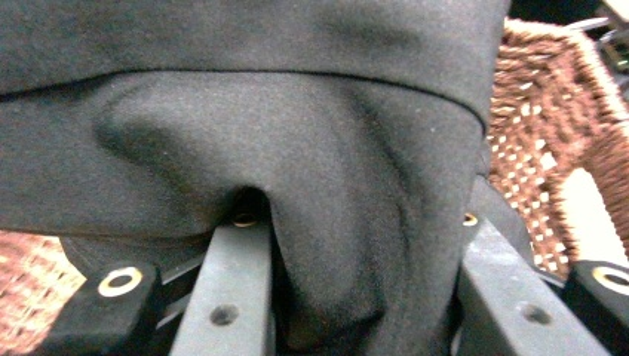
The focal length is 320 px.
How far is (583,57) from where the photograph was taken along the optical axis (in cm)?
19.8

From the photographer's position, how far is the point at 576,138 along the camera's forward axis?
0.198m

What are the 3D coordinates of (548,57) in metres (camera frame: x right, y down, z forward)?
(0.159, -0.082, 0.217)

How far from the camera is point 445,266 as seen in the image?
0.202 feet

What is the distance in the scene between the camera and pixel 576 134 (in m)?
0.198

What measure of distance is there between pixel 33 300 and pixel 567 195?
0.370 metres

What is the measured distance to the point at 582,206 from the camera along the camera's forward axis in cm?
19.2

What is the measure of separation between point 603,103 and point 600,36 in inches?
6.35

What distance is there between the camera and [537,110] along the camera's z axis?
0.229 meters

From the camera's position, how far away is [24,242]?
249 mm

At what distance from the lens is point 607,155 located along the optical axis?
7.09 inches

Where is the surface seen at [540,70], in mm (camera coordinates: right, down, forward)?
(159, -76, 225)

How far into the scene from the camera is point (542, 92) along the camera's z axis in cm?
22.5

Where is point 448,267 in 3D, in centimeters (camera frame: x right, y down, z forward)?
(2.6, 1.7, 6.2)
